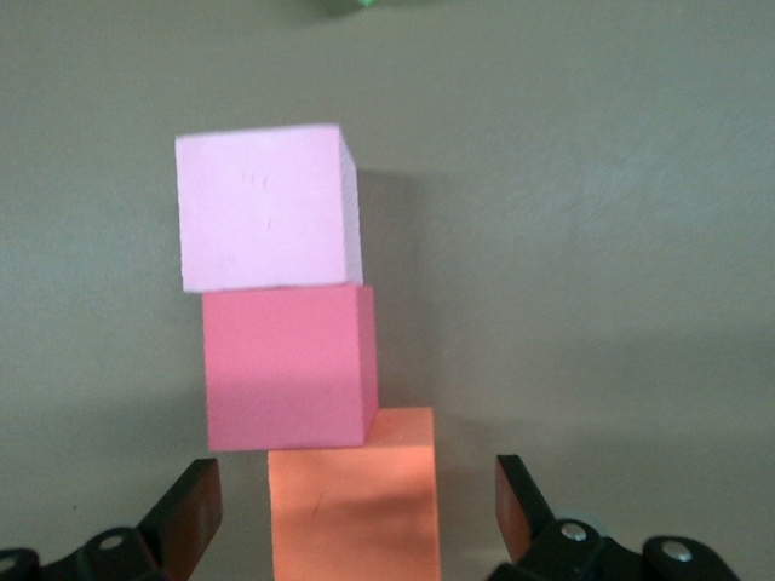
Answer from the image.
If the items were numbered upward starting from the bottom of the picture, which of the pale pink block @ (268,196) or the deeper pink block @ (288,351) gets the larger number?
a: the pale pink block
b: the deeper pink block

a

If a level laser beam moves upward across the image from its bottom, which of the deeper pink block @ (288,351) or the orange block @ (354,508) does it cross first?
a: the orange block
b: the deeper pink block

a

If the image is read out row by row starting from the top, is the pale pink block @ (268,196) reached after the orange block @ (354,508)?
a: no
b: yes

a

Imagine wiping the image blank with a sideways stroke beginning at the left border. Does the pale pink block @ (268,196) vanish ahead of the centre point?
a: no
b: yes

b

